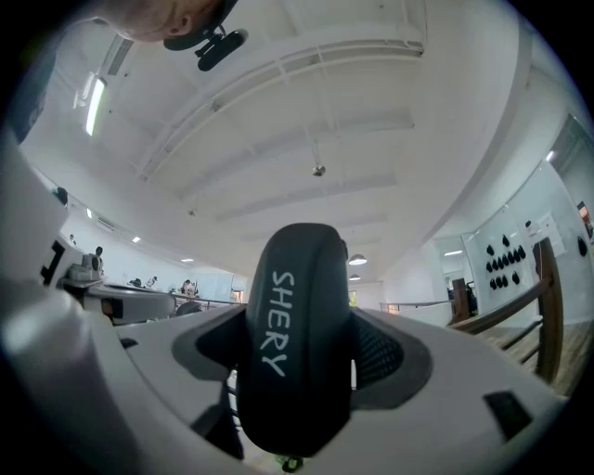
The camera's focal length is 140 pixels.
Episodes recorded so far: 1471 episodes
### is the camera less than 9 meters away from the spot at column 339, row 222
(Y/N)
Y.

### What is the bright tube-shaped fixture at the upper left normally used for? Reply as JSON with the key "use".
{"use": "lighting the room"}

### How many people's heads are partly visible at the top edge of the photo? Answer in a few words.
One head

### how far past the spot at column 209, row 156 is the spot at column 249, row 190, depth-wise
(Unit: m)
1.0 meters.

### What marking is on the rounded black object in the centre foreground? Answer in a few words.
The word SHERY in white

### Pick the nearer of the ceiling at pixel column 316, row 111 and the spot at column 277, row 174.
The ceiling at pixel column 316, row 111.

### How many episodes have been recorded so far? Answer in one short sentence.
So far, 1471 episodes have been recorded.

